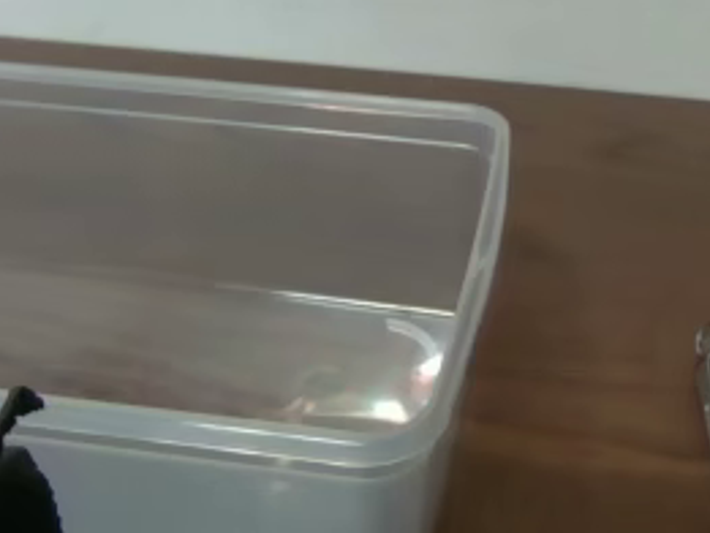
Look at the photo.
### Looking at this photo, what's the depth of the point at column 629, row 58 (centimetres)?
approx. 57 cm

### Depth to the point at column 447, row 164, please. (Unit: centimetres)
approx. 33 cm

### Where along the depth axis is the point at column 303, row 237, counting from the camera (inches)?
approx. 15 in

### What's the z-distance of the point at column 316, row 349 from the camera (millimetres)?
approx. 380 mm

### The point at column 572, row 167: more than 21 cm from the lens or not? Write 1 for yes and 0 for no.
1

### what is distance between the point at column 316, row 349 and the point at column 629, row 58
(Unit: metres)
approx. 0.33 m

